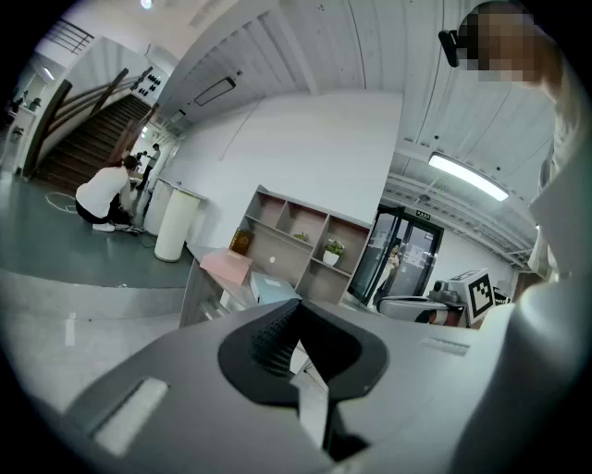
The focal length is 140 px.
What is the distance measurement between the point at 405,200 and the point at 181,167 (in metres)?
4.960

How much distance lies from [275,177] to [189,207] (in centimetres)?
92.8

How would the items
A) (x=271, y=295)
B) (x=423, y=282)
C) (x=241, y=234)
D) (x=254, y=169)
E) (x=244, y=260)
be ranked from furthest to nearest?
(x=423, y=282) → (x=254, y=169) → (x=241, y=234) → (x=244, y=260) → (x=271, y=295)

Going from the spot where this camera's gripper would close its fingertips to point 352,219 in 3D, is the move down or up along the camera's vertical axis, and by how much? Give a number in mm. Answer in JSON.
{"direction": "up", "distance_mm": 136}

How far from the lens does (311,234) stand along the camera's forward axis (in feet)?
3.143

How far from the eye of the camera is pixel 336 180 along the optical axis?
963 mm

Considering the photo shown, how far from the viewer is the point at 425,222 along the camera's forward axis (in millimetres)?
2474

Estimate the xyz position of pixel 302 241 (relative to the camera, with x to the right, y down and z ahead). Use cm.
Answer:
(3.1, 4.1, 83.2)

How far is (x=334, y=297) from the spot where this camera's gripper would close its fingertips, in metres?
0.825

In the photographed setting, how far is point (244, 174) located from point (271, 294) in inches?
49.91

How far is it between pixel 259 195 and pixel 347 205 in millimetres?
685

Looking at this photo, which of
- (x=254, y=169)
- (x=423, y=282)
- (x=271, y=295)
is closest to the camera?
(x=271, y=295)

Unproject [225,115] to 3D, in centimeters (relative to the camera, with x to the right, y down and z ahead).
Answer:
(-139.8, -229.8, 201.6)

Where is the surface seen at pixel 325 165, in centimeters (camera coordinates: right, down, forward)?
(21.4, -54.4, 102.0)

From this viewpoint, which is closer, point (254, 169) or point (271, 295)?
point (271, 295)

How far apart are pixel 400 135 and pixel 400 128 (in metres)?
0.129

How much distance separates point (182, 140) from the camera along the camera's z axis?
2.876 metres

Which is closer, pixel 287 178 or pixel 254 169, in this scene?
pixel 287 178

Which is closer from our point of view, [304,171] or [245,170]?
[304,171]

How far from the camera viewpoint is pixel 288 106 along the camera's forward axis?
1365 mm

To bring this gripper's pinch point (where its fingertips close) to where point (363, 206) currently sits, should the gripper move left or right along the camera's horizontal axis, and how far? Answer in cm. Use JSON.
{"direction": "right", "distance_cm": 42.3}

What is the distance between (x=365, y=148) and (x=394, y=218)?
1.947 ft

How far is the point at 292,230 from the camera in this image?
1.016 metres

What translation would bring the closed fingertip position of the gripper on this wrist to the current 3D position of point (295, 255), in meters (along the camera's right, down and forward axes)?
(-0.024, 0.099, 0.862)

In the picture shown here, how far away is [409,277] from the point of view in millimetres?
2763

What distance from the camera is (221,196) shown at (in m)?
1.450

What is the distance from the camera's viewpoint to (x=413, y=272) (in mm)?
2741
